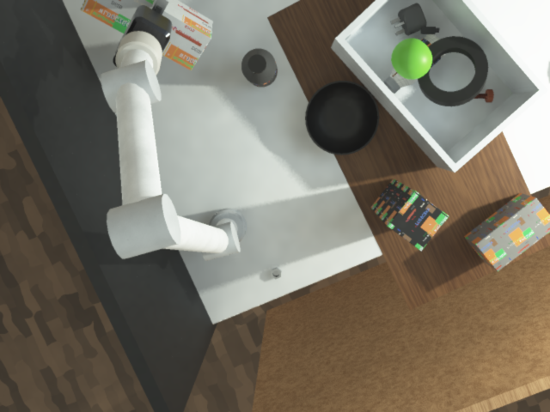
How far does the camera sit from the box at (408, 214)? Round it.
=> roughly 36 in
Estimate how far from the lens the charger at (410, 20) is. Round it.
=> roughly 40 in
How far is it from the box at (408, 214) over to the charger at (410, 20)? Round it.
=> roughly 14 in
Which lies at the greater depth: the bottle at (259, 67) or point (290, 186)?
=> point (290, 186)
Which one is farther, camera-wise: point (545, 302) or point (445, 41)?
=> point (545, 302)
